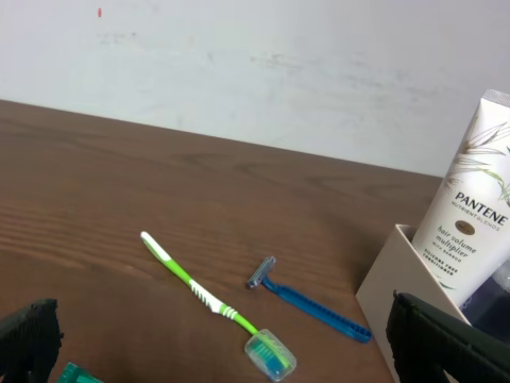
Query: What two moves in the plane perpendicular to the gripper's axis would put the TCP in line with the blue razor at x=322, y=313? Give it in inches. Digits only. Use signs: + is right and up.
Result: +3.8, -6.4
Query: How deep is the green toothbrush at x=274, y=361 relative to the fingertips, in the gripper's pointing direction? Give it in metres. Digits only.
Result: 0.104
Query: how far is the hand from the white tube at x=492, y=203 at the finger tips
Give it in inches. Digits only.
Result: 9.0
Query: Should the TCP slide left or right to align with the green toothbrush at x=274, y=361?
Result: right
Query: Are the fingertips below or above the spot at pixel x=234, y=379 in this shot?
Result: above
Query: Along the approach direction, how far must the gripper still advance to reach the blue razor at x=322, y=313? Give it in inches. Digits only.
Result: 6.3
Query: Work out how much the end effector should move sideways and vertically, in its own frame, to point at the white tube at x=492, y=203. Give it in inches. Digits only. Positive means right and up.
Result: +7.2, -1.4
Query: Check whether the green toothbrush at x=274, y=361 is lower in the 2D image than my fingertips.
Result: yes
